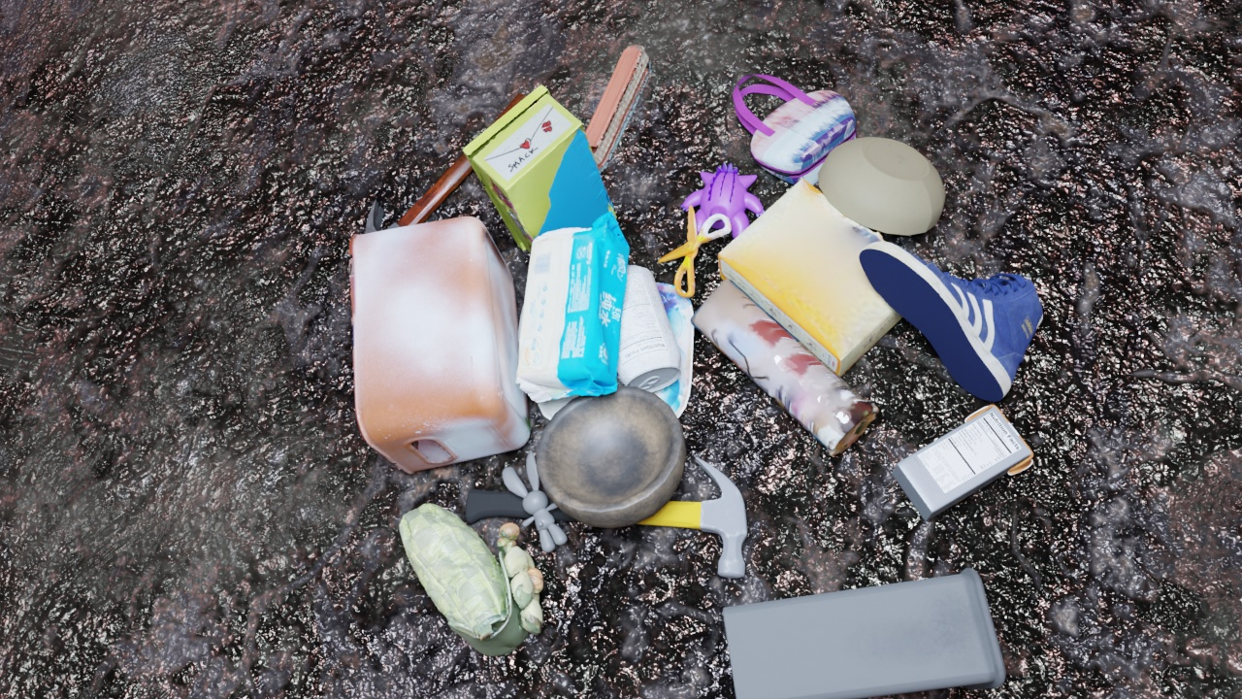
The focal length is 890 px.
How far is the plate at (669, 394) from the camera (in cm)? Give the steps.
Edge pixels: (673, 285), (544, 417)
Real size across the line of sight: about 22.2 cm
Size in pixels = sqrt((673 - 544)^2 + (417 - 285)^2) = 185 px
Distance = focal length * real size / size in pixels = 890 * 22.2 / 185 = 106.8 cm
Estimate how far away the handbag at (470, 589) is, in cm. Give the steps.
Edge pixels: (428, 503), (507, 654)
Real size across the line of sight: about 18.4 cm
Size in pixels = sqrt((507 - 428)^2 + (654 - 503)^2) = 170 px
Distance = focal length * real size / size in pixels = 890 * 18.4 / 170 = 96.3 cm
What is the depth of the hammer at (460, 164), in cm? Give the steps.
Edge pixels: (369, 212), (524, 96)
Real size across the line of sight: about 26.3 cm
Size in pixels = sqrt((524 - 369)^2 + (212 - 96)^2) = 194 px
Distance = focal length * real size / size in pixels = 890 * 26.3 / 194 = 120.7 cm
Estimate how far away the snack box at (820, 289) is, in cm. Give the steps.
Edge pixels: (756, 218), (886, 332)
Real size across the line of sight: about 20.1 cm
Size in pixels = sqrt((886 - 756)^2 + (332 - 218)^2) = 173 px
Distance = focal length * real size / size in pixels = 890 * 20.1 / 173 = 103.4 cm
